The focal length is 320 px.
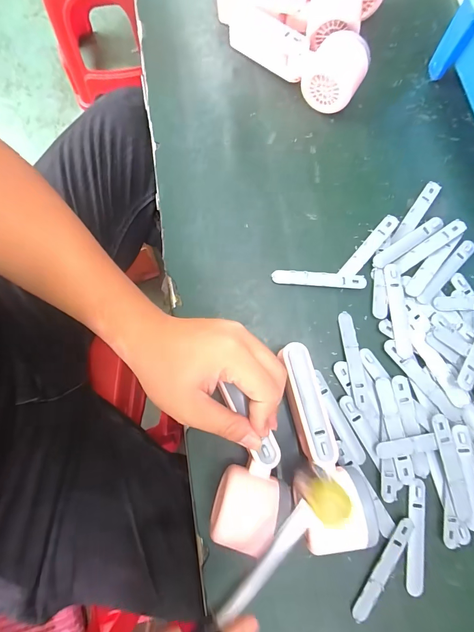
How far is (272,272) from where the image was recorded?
0.340 meters

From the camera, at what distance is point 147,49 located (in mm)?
389

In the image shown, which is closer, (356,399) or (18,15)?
(356,399)

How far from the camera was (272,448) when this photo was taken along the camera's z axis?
0.891 ft

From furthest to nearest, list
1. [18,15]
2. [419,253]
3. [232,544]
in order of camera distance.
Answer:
[18,15] → [419,253] → [232,544]

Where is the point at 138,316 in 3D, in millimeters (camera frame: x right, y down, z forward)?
(-80, 0, 262)

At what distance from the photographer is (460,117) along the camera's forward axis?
1.258ft

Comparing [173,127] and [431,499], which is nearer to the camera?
[431,499]

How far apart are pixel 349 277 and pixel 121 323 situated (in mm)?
230

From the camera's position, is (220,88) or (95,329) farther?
(220,88)

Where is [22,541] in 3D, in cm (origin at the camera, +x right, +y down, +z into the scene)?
(-23.1, 24.2, 34.8)

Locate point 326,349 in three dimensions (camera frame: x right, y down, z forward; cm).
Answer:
(9.0, 3.3, 33.1)

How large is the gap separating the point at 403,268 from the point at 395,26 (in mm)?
324

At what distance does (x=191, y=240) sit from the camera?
0.349m

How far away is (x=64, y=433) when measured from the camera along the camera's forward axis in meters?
0.382

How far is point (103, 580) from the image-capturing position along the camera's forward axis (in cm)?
36.8

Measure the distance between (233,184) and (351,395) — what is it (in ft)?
0.840

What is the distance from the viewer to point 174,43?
0.387 m

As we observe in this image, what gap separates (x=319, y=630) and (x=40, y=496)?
0.308m

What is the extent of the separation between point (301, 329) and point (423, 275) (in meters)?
0.139

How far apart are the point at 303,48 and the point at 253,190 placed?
0.516 ft

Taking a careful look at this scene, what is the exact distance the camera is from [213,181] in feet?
1.193

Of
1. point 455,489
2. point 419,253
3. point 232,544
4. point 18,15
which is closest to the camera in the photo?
point 232,544
